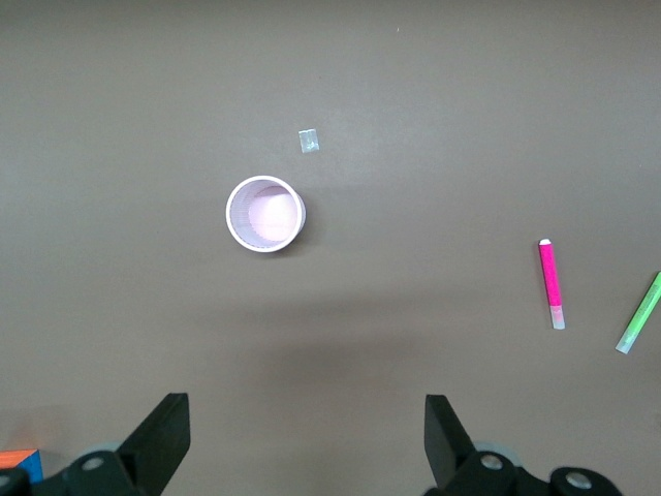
**As seen by the hand camera, should the hand move up or down to line up on the pink cup at (x=265, y=214)?
(A) down (B) up**
(B) up

**How far is the pink cup at (x=265, y=214) beyond where the jaws currently end, along the gripper axis?
(A) 0.39 m (B) 0.23 m**
(A) 0.39 m

**Determine the left-right offset of the pink cup at (x=265, y=214) from the fingertips.
(A) 0.08 m right (B) 0.08 m left**
(B) 0.08 m left

